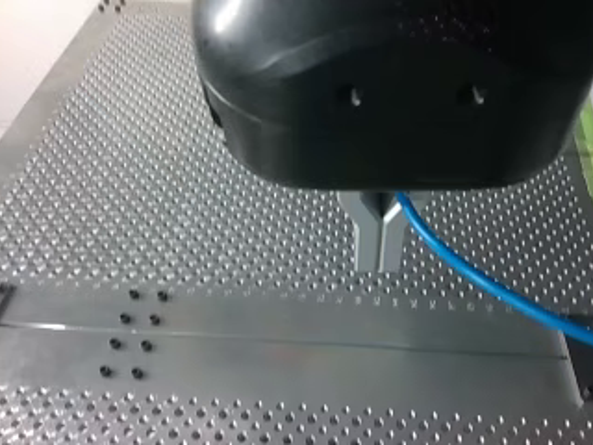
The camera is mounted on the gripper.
camera depth of the point at x=373, y=325 = 57.3 cm
camera depth of the point at x=275, y=293 = 60.6 cm
camera depth of the point at x=91, y=201 = 71.3 cm
camera depth of the point at x=479, y=308 = 58.3 cm
camera depth of the point at x=245, y=345 = 56.0 cm
camera depth of the point at x=469, y=228 = 66.5 cm
depth of the point at x=345, y=238 = 66.1 cm
